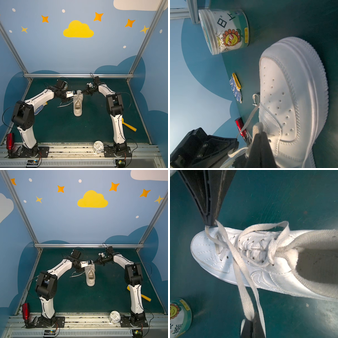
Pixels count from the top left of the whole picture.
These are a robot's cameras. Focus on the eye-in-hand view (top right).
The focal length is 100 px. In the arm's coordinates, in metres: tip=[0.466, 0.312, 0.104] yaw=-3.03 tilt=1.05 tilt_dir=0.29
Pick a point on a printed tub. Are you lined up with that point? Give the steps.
Printed tub: at (225, 30)
Going straight down, the gripper lands at: (273, 127)
Offset right in the image ≈ -0.173 m
Offset up in the image ≈ 0.058 m
Image right, in the arm's axes = (cos(yaw), sin(yaw)) = (cos(-3.03), sin(-3.03)) = (-0.994, -0.111)
Image up, in the arm's axes = (-sin(yaw), cos(yaw)) = (0.111, -0.994)
Move = offset right × image right + offset up × image up = -0.173 × (-0.994, -0.111) + 0.058 × (0.111, -0.994) = (0.178, -0.038) m
New position = tip + move = (0.466, 0.312) + (0.178, -0.038) = (0.644, 0.274) m
Length of the move = √(0.178² + (-0.038)²) = 0.182 m
Lined up (within 0.02 m)? 0.182 ≥ 0.02, so no
